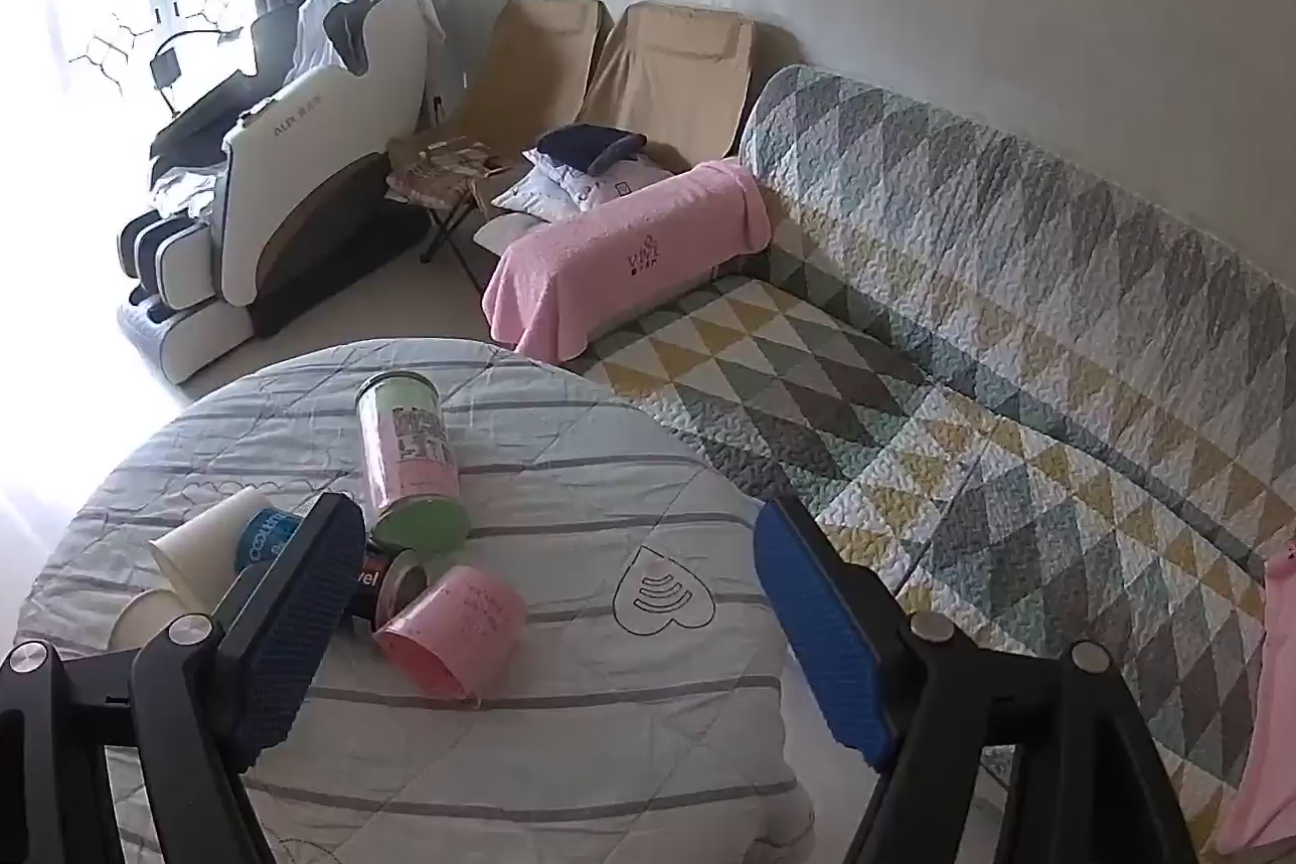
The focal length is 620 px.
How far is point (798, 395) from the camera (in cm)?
100.0
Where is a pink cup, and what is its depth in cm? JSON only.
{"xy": [453, 642], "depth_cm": 29.1}
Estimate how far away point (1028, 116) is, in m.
0.892
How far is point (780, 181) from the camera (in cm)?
120.5
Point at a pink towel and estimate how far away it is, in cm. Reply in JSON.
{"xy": [564, 279], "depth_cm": 100.4}
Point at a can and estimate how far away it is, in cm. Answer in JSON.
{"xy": [414, 483], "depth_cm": 37.6}
